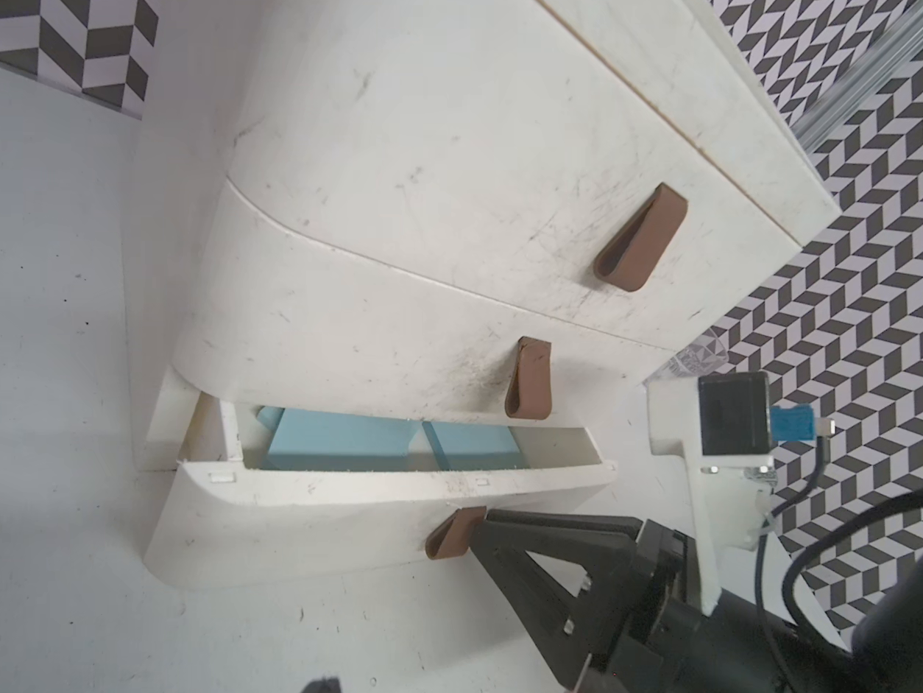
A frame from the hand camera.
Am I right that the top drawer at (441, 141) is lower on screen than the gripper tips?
No
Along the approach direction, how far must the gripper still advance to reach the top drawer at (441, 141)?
8.5cm
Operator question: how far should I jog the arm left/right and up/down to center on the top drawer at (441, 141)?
Left: 0.0cm; up: 8.8cm
